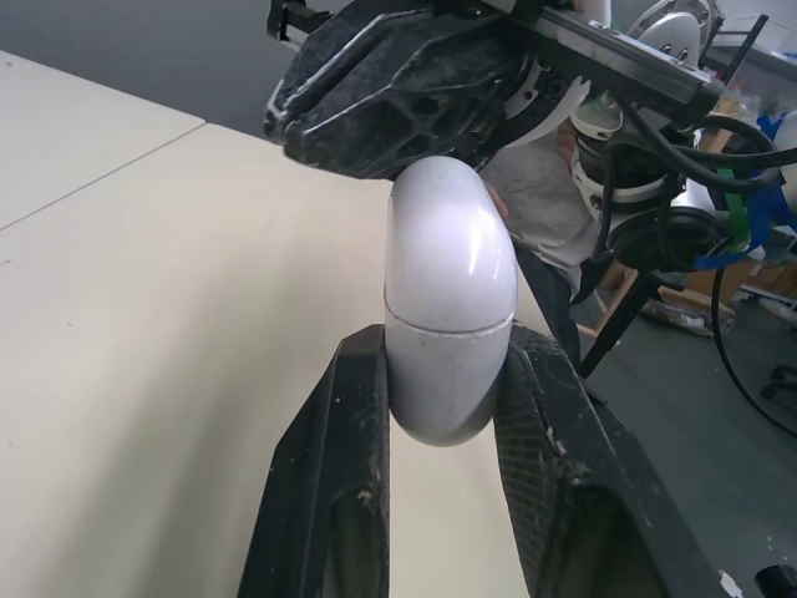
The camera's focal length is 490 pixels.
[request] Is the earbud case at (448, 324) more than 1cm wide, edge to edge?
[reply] yep
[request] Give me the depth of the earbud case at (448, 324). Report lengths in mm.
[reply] about 72mm
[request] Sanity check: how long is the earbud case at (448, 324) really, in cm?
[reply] about 4.8cm
